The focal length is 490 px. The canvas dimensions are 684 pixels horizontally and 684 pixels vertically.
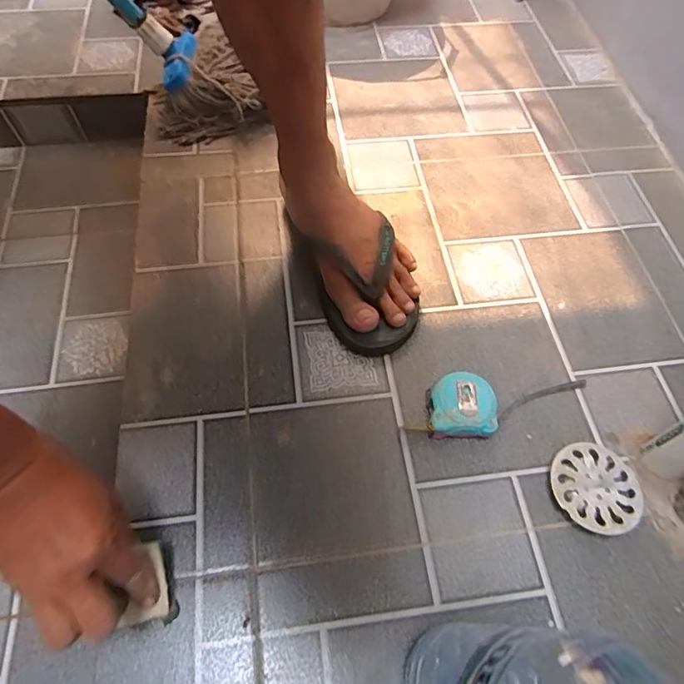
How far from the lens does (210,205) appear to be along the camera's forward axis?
65.0 cm

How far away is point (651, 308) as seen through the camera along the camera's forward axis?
0.604m

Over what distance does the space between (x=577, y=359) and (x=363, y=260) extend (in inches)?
10.47

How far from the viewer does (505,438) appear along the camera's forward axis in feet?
1.650

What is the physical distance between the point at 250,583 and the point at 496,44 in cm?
91.4

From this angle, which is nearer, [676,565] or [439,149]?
[676,565]

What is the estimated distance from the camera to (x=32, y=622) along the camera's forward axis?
1.563ft

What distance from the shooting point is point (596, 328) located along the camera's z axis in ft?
1.885

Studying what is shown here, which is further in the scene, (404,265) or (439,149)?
(439,149)

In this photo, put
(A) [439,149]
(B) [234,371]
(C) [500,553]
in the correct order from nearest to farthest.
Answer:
(C) [500,553]
(B) [234,371]
(A) [439,149]

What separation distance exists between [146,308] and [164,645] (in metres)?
0.343

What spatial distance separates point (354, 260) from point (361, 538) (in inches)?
11.19

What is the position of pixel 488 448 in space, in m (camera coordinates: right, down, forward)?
(0.150, 0.108, 0.500)

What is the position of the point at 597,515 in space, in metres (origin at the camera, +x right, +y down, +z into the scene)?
(0.237, 0.161, 0.455)

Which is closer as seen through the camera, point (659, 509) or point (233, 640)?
point (233, 640)

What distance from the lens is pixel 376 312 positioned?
1.743 ft

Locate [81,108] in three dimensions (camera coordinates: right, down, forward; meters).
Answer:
(-0.413, -0.371, 0.778)

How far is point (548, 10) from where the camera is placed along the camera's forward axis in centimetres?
97.0

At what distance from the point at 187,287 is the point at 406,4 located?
27.78 inches

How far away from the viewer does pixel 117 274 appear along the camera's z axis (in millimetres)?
682

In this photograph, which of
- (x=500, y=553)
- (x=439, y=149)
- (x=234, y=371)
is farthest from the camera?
(x=439, y=149)

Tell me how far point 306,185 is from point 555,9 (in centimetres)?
78.8

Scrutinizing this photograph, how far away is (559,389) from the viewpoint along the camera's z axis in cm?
53.7
